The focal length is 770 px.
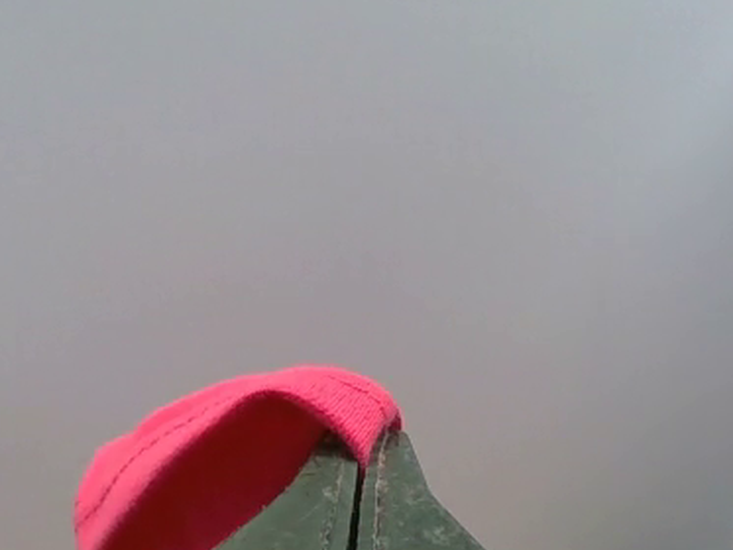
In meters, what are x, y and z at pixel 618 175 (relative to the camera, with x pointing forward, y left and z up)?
(0.861, -0.281, 0.110)

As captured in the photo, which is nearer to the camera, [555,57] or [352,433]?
[352,433]

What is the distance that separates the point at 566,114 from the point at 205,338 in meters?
0.44

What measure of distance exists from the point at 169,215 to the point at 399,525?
618mm

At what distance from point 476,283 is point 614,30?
30.4 centimetres

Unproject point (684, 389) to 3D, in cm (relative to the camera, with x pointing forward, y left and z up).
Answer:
(95.9, -40.8, -14.7)

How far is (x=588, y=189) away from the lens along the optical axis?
849 mm

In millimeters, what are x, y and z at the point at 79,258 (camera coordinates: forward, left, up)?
(655, 239, 13)

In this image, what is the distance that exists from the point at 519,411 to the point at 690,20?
47.4 cm

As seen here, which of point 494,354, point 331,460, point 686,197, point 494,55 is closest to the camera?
point 331,460

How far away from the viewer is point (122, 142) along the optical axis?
655mm

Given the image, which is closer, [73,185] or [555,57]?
[73,185]

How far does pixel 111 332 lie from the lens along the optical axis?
674 millimetres

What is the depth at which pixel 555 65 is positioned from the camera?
2.647 ft

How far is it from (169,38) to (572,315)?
508 millimetres

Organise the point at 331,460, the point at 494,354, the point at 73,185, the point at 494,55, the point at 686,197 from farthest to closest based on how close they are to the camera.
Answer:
the point at 686,197
the point at 494,354
the point at 494,55
the point at 73,185
the point at 331,460

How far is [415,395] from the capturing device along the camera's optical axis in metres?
0.81

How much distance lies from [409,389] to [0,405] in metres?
0.39

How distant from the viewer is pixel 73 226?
0.65 m

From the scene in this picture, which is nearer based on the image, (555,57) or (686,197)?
(555,57)

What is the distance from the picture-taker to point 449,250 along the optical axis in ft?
2.60

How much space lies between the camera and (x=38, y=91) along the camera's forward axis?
0.62 metres

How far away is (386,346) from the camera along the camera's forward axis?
78.4cm
